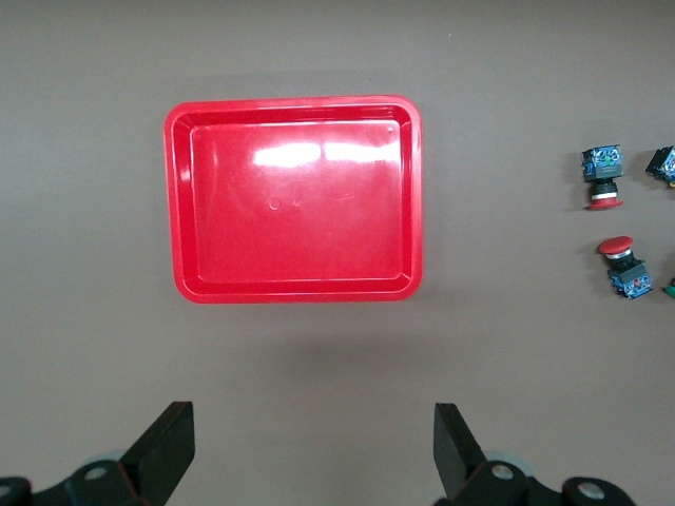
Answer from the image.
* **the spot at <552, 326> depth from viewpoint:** 57 centimeters.
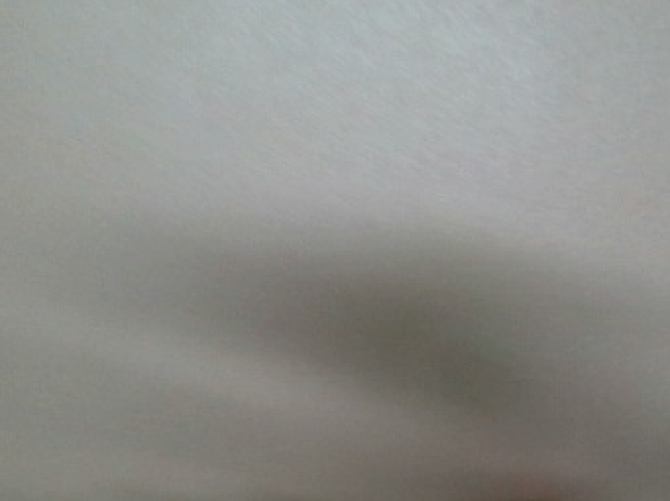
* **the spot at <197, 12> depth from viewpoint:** 22 centimeters.
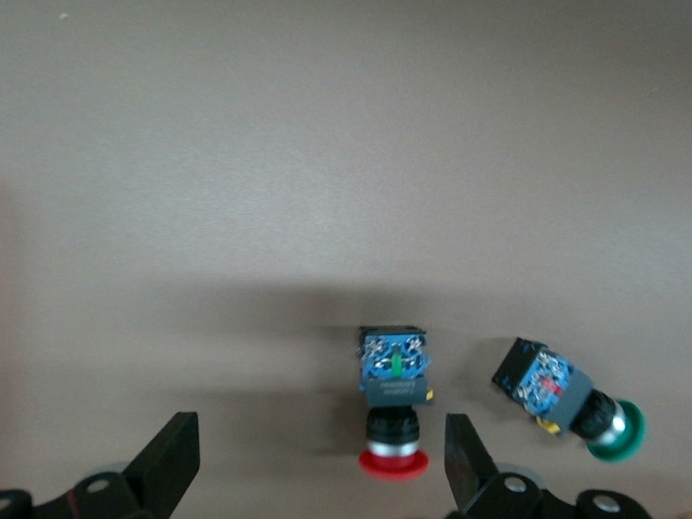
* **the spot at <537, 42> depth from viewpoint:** 25 centimeters.
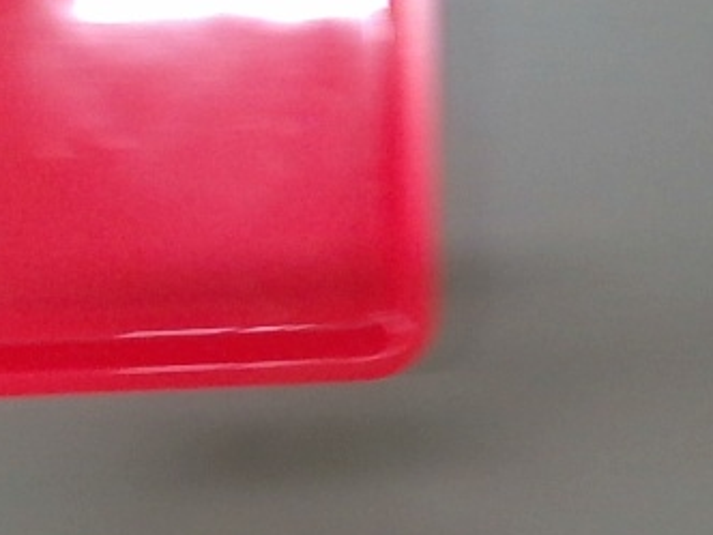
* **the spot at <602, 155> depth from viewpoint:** 47 centimeters.
